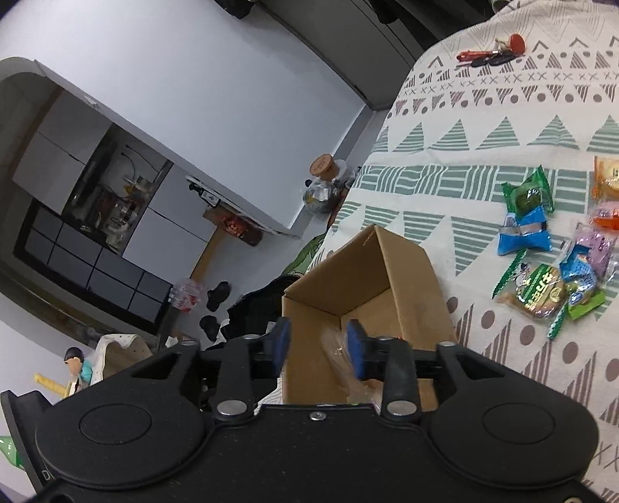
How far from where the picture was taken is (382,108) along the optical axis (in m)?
1.55

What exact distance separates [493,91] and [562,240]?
0.955 ft

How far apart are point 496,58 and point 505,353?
1.614ft

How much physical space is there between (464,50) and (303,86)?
1101 mm

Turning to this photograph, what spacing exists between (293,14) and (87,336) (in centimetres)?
311.3

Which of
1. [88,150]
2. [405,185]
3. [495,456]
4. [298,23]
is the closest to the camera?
[495,456]

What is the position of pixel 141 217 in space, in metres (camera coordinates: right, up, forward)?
(-1.471, 0.311, 2.081)

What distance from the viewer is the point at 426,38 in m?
0.63

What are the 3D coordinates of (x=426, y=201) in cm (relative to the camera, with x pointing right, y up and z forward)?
(14.8, 7.3, 36.9)

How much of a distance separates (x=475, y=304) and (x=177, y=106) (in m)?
1.33

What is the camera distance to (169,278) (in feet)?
7.61

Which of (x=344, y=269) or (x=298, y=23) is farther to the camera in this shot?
(x=298, y=23)

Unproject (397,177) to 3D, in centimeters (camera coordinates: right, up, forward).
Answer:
(12.7, 12.2, 43.4)

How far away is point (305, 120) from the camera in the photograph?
55.24 inches

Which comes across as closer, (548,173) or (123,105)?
(548,173)

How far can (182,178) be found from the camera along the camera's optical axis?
2211 mm

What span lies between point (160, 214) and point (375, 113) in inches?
72.80

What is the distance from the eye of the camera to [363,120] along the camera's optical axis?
1.58 meters

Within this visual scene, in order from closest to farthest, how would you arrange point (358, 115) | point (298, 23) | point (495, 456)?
point (495, 456), point (298, 23), point (358, 115)

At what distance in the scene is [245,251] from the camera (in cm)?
193.0

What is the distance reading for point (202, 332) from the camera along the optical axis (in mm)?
1855

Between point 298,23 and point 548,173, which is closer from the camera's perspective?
point 548,173

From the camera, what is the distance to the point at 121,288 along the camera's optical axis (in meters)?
2.50
